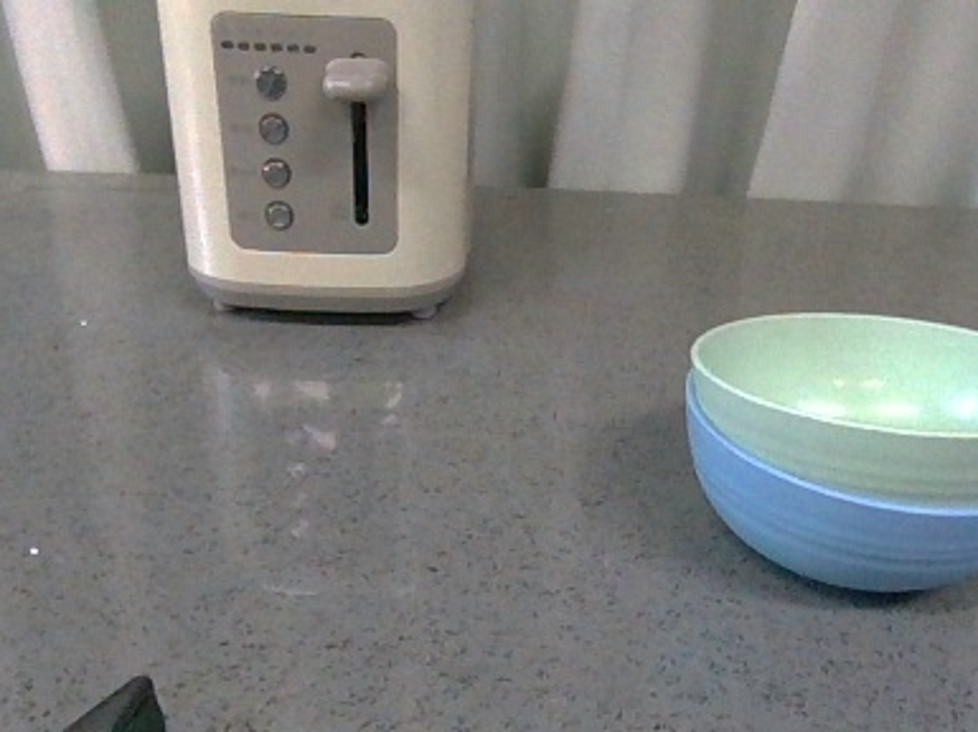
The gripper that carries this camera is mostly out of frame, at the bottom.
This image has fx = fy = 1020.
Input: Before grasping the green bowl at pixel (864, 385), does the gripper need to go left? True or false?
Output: False.
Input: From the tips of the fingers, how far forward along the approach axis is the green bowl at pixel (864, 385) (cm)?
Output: 30.3 cm.
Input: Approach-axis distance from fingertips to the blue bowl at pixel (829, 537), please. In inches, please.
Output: 7.7 in.
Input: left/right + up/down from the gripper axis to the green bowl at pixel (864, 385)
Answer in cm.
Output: Right by 14.7 cm; down by 9.5 cm.
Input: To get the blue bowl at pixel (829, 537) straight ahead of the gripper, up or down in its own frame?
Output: Down.
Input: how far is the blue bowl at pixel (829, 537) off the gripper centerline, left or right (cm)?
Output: Right by 10.2 cm.
